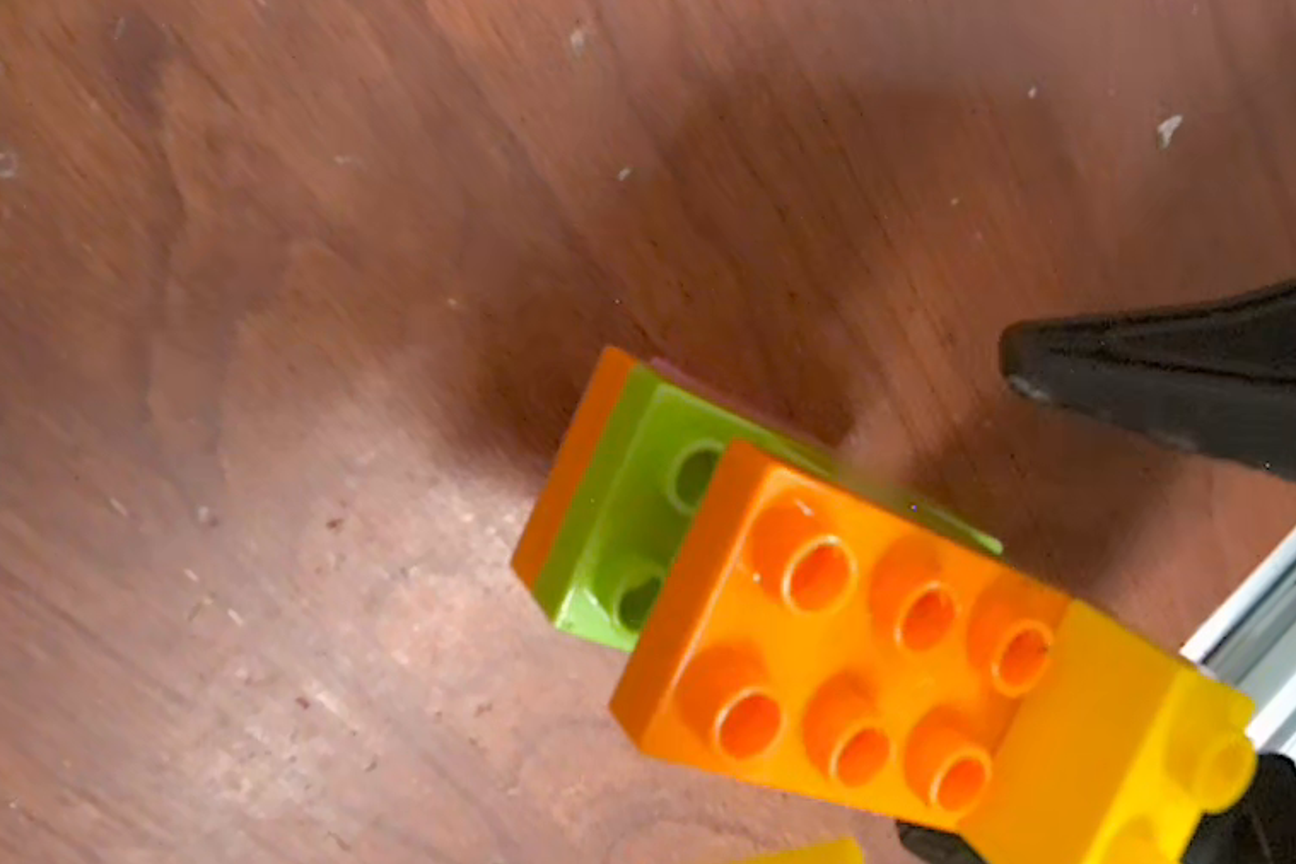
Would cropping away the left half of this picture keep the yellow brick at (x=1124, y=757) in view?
yes
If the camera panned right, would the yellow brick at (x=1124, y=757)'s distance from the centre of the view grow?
no
